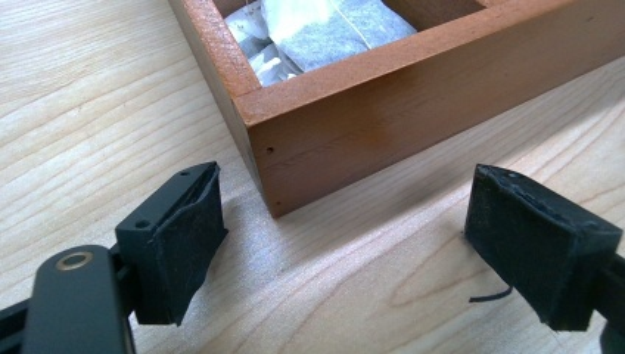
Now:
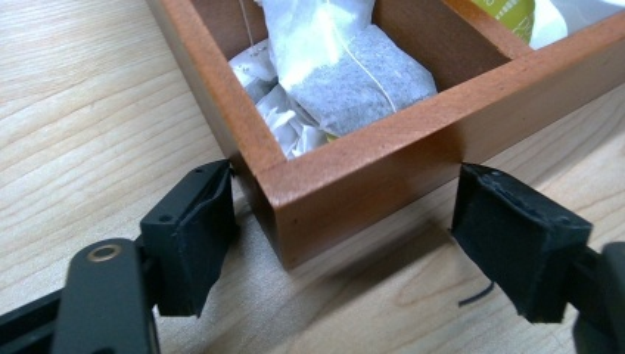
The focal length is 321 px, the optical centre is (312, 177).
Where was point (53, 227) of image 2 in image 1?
[41, 233]
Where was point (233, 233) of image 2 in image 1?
[221, 237]
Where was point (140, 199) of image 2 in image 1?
[129, 203]
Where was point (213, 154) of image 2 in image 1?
[200, 155]
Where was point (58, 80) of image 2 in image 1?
[45, 83]
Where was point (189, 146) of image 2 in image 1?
[178, 147]
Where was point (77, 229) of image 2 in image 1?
[65, 234]
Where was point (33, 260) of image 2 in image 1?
[21, 267]
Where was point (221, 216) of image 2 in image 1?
[207, 220]
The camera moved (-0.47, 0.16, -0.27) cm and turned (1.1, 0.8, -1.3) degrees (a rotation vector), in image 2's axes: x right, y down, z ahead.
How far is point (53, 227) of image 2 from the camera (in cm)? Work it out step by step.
Match in image 1: (41, 233)
Lens distortion: small
With the camera's turn undone = (41, 233) rotated by (-1.1, -0.8, 1.3) degrees = (31, 234)
Shift in x = 31 - 53 = -22 px
Pixels from centre = 31 - 312 = -281 px
Depth = (focal length · move right - pixels from centre · move ahead) / shift = (321 · (-0.47) - (-281) · (-0.27)) / (-22) = (-150.87 - 75.87) / (-22) = -226.74 / (-22) = 10.3 cm
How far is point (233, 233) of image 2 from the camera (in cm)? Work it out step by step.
Match in image 1: (221, 237)
Lens distortion: small
With the camera's turn undone = (221, 237) rotated by (-1.1, -0.8, 1.3) degrees = (214, 242)
Shift in x = 214 - 233 = -19 px
Pixels from centre = 214 - 312 = -98 px
Depth = (focal length · move right - pixels from centre · move ahead) / shift = (321 · (-0.47) - (-98) · (-0.27)) / (-19) = (-150.87 - 26.46) / (-19) = -177.33 / (-19) = 9.3 cm
